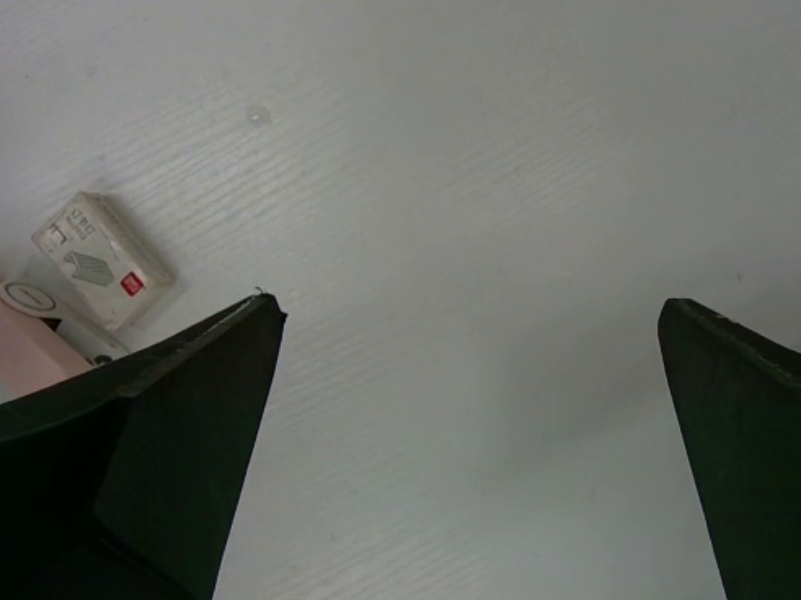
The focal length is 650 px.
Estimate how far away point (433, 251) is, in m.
0.282
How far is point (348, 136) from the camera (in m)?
0.284
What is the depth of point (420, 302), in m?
0.281
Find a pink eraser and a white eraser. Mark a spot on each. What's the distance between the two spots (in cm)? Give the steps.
Pink eraser: pixel (12, 343), depth ≈ 25.3 cm
White eraser: pixel (92, 248), depth ≈ 27.1 cm
Difference across the image ≈ 4.3 cm
Depth difference = 27.1 − 25.3 = 1.8 cm
Straight-line distance = √(difference across the image² + depth difference²) = √(4.3² + 1.8²) = 4.7 cm
